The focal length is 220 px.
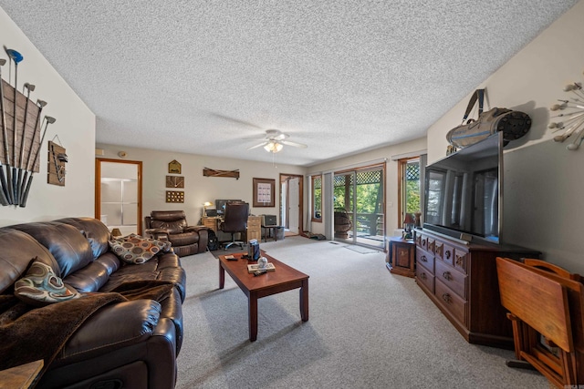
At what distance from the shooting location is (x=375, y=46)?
1.73 metres

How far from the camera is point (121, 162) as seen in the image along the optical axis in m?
4.93

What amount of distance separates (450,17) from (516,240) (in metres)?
1.86

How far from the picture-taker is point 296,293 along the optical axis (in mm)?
2654

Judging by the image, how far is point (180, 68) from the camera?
2029 mm

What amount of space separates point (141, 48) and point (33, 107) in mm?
1004

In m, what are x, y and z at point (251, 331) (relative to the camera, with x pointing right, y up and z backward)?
(-0.33, -1.11, -1.76)

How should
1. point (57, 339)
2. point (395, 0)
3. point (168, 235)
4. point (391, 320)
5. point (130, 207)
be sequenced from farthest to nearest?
1. point (130, 207)
2. point (168, 235)
3. point (391, 320)
4. point (395, 0)
5. point (57, 339)

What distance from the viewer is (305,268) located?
3.68 m

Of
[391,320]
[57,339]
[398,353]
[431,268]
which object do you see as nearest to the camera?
[57,339]

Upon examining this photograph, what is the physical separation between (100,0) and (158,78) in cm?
87

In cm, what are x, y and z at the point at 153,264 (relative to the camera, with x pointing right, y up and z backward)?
(-152, -77, -240)

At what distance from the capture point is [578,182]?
55.7 inches

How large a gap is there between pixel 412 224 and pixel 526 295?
238cm

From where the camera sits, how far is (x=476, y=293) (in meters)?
1.74

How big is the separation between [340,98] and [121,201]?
17.8 ft

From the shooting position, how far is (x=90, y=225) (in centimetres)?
229

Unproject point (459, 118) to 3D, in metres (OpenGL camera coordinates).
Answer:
(2.07, 0.94, -2.69)

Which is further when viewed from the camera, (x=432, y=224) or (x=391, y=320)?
(x=432, y=224)

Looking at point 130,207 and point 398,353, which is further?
point 130,207

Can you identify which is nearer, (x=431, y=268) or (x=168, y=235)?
(x=431, y=268)

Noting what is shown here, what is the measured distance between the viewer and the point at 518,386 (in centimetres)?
135

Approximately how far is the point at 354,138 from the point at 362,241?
289 centimetres
